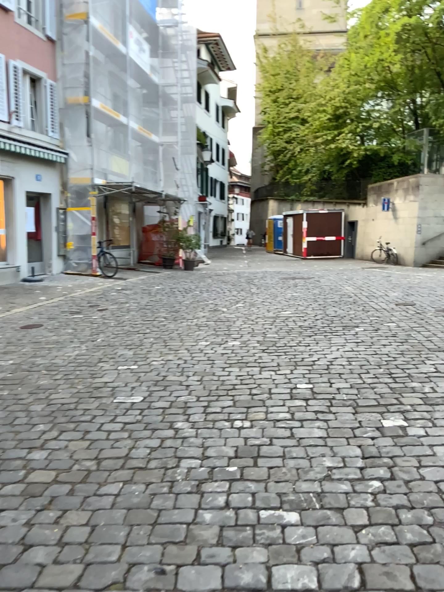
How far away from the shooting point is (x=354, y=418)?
3.26 metres

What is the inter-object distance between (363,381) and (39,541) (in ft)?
8.88

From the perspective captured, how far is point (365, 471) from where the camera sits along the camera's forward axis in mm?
2576

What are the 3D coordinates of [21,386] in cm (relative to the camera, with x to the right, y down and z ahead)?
(-175, 80, 425)

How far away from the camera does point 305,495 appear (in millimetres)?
2389

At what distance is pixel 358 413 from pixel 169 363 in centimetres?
208

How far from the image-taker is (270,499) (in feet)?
7.75

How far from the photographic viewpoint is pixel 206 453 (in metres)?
2.87

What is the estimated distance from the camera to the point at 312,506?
2.29 meters

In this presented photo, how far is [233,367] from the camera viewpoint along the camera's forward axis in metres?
4.59

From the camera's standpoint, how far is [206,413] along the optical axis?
347 cm

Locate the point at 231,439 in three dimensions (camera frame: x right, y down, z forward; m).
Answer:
(0.05, 0.90, 3.04)

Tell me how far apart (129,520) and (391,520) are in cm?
118

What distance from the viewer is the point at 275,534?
2.10 meters

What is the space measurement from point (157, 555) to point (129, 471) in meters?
0.74

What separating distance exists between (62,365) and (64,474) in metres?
2.24

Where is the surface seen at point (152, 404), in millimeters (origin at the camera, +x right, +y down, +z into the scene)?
(-532, 835, 3703)
